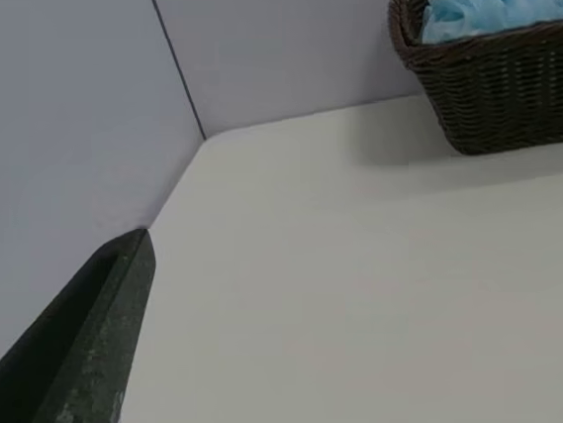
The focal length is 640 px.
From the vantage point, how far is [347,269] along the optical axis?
1.357 ft

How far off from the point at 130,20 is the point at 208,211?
0.190 meters

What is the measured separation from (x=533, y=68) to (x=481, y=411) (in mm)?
255

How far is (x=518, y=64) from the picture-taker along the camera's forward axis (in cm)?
43.0

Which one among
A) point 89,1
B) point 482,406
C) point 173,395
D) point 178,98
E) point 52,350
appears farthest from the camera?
point 178,98

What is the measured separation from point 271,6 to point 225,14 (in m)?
0.047

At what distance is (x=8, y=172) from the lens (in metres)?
0.430

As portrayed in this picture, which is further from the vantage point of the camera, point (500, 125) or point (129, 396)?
point (500, 125)

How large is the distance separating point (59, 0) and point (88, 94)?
69 mm

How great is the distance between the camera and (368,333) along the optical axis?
0.353 m

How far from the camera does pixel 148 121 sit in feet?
1.987

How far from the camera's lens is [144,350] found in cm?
40.4

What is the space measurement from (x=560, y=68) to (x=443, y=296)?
0.190 m

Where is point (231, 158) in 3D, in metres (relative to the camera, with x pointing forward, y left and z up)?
(0.632, 0.046, 0.050)

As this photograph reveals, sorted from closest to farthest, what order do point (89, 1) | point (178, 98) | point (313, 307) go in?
1. point (313, 307)
2. point (89, 1)
3. point (178, 98)

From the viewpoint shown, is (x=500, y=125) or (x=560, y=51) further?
(x=500, y=125)

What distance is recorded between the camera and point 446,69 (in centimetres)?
44.3

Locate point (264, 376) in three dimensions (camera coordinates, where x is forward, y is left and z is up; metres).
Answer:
(0.348, 0.008, -0.091)

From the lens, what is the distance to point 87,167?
0.509 metres

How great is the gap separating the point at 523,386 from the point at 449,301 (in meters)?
0.077

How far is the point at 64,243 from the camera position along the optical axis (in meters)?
0.471

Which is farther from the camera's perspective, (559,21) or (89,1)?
(89,1)

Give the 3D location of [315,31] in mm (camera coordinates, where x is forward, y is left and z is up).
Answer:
(638, -35, 174)
